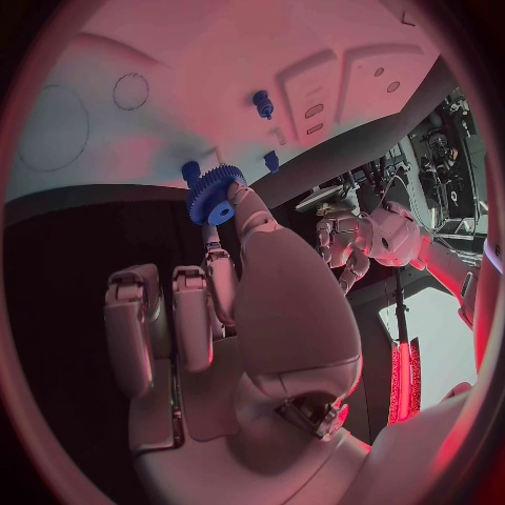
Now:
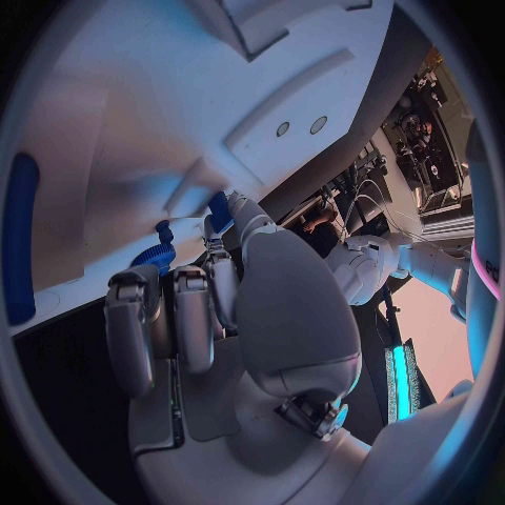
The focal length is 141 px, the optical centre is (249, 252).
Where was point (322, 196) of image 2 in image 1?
[343, 186]
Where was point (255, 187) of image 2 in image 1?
[332, 119]
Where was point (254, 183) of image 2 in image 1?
[334, 113]
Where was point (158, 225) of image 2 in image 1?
[260, 93]
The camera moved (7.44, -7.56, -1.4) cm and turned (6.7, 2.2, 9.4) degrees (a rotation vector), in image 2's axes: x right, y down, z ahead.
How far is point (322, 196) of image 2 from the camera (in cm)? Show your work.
Match in image 1: (343, 186)
Lens distortion: too large to triangulate
Depth: about 134.9 cm
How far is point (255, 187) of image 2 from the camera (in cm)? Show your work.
Match in image 1: (332, 119)
Lens distortion: too large to triangulate
Depth: about 17.2 cm
